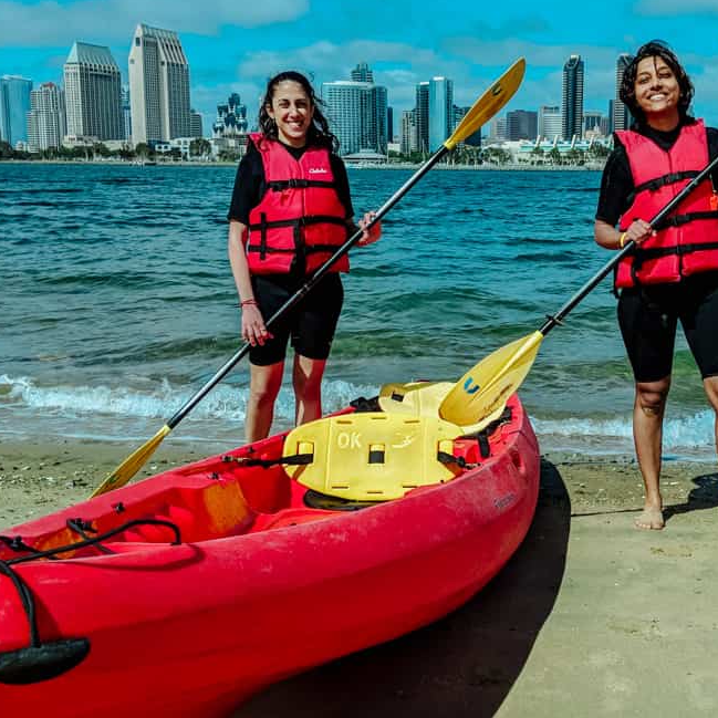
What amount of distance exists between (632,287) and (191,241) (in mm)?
15205

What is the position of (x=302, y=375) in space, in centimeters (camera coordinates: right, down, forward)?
(-25, 7, 382)

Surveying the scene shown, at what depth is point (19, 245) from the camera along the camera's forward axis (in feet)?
55.5

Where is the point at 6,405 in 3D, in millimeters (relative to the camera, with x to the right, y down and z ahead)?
(-2583, 337, 6328)

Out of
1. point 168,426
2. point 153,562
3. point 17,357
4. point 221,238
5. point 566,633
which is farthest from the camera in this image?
point 221,238

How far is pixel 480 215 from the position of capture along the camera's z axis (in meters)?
27.4

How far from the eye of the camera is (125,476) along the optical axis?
3524mm

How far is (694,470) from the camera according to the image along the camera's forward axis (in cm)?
479

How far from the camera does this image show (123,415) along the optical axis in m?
6.17

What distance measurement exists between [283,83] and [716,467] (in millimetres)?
3166

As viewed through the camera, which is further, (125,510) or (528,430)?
(528,430)

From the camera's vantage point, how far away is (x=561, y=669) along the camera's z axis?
2.71 metres

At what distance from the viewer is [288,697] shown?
2597 mm

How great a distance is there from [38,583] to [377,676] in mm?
1238

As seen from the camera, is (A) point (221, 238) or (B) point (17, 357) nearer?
(B) point (17, 357)

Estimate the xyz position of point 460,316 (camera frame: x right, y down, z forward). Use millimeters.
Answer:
(1180, -491, 9962)

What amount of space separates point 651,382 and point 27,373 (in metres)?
5.37

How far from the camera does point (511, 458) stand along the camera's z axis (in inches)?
131

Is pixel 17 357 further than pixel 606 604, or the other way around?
pixel 17 357

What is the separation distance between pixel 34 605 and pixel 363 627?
0.91 meters

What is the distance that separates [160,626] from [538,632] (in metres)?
1.49

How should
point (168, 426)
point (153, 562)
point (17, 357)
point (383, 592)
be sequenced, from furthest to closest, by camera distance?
point (17, 357)
point (168, 426)
point (383, 592)
point (153, 562)

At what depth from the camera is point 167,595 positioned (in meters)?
1.94
